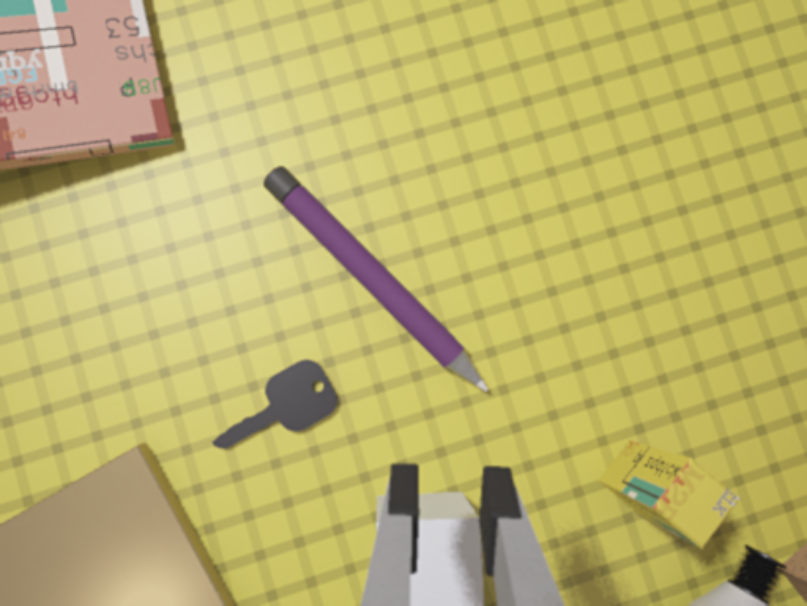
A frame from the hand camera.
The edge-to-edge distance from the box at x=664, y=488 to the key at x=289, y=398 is 4 inches.
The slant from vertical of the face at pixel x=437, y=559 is 90°.
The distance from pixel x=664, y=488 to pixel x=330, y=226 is 5 inches.
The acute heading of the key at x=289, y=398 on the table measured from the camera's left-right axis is 29°.
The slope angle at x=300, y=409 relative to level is 0°.
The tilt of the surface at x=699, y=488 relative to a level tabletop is 0°.
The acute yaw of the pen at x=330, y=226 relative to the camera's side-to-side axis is 45°.
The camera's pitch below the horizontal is 84°.
